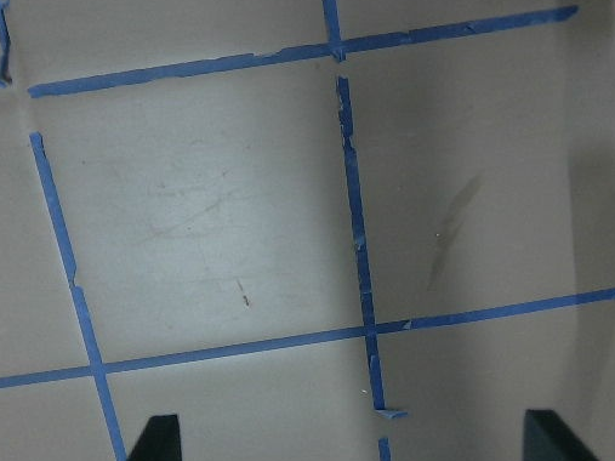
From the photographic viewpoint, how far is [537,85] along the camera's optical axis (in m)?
0.440

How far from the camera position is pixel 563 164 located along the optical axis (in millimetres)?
459

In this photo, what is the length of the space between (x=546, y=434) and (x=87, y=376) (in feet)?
1.464

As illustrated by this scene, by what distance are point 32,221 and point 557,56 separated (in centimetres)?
43.4

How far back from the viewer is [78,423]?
507 millimetres

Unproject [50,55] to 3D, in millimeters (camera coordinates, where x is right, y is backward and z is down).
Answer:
(-191, -417, -131)

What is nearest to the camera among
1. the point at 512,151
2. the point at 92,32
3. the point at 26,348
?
the point at 92,32

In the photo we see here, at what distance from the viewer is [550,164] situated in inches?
18.05

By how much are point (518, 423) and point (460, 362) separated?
8.9cm

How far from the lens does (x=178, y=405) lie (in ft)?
1.659

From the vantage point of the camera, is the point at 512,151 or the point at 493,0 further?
the point at 512,151

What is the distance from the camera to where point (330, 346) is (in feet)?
1.627

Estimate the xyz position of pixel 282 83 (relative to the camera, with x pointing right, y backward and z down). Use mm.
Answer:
(-20, -431, -113)

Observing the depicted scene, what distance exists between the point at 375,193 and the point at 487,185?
0.092 metres

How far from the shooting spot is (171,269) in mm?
469

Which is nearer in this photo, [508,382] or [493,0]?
[493,0]

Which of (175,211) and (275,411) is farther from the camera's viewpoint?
(275,411)

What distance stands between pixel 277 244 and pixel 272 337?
86mm

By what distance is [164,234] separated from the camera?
46.0 centimetres

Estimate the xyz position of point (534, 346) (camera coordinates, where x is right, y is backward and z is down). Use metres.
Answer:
(0.203, -0.505, 0.104)

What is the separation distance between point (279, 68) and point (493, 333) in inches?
11.50

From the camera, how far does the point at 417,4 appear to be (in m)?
0.419

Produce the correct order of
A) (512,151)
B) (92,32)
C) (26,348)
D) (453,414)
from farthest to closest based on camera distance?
(453,414)
(26,348)
(512,151)
(92,32)
